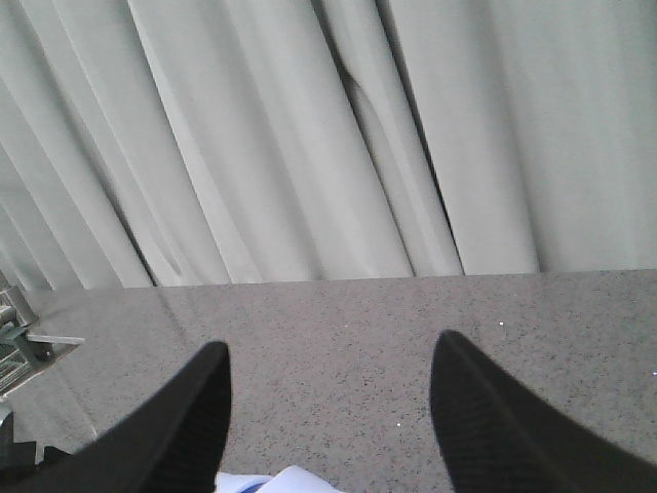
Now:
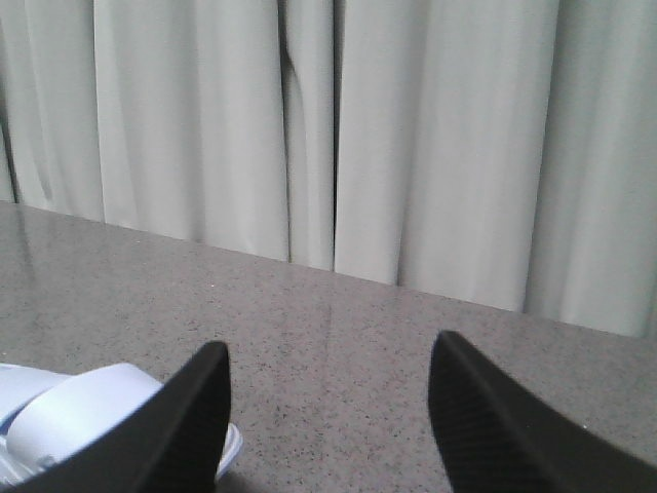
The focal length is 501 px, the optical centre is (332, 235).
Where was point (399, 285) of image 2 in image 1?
[544, 271]
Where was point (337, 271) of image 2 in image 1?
[468, 274]
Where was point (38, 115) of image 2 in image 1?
[147, 205]
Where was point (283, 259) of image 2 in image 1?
[408, 275]
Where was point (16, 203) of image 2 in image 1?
[155, 287]
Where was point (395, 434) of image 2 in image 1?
hidden
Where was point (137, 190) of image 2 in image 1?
[250, 247]
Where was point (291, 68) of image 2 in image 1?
[354, 84]
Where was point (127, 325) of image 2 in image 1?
[280, 392]
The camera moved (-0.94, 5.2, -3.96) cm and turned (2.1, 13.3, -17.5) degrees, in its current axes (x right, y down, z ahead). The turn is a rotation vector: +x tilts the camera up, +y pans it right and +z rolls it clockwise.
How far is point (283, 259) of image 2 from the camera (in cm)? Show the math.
Same point in image 1: (408, 275)
Lens distortion: small
With the camera's turn undone = (408, 275) rotated by (-2.1, -13.3, 17.5) degrees = (275, 296)
Shift in y = 296 - 259 = 37 px
Pixels from centre = 296 - 235 = 61 px
Depth = (focal length * move down - pixels from centre * move ahead) / shift = (501 * 5.2 - 61 * (-3.96)) / 37 = (2605.2 - (-241.56)) / 37 = 2846.76 / 37 = 76.9 cm
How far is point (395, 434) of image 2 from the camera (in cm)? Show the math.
Same point in image 1: hidden, so can't triangulate
Depth by eye: about 43.1 cm
